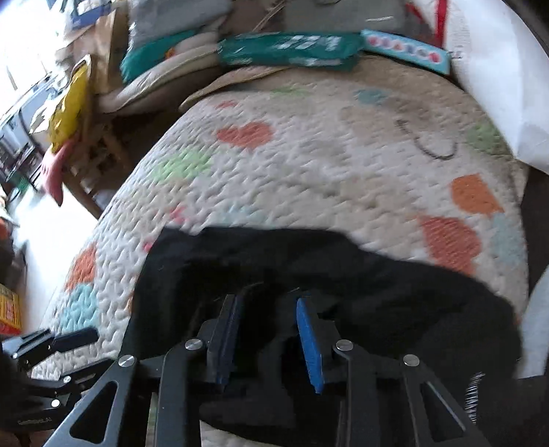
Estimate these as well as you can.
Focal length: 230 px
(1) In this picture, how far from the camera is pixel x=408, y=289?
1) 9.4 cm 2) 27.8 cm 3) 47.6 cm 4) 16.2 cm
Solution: 4) 16.2 cm
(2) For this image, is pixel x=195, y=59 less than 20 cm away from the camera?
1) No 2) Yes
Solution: 1) No
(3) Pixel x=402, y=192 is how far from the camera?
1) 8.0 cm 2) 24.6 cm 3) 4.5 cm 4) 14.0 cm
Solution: 2) 24.6 cm
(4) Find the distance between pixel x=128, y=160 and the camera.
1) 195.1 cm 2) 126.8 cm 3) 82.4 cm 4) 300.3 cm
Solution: 3) 82.4 cm
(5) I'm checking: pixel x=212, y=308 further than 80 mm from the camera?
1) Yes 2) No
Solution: 1) Yes
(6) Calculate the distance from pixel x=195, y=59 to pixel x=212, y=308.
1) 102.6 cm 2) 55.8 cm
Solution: 2) 55.8 cm
